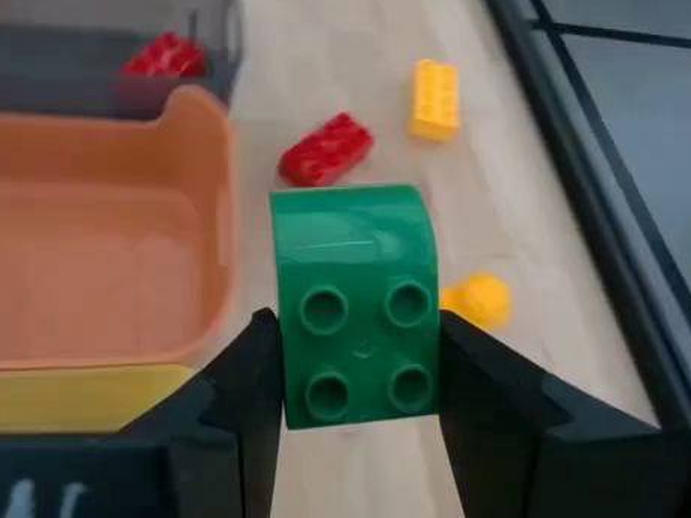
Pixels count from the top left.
Q1. How wide is the green block near (356, 304), for grasping purposes? A rough figure will do. Reply in plain English.
A1. Maybe 0.03 metres.

Q2. Can u tell how long the green block near (356, 304) is
A rough figure will do. Reply in plain English.
A2. Maybe 0.05 metres.

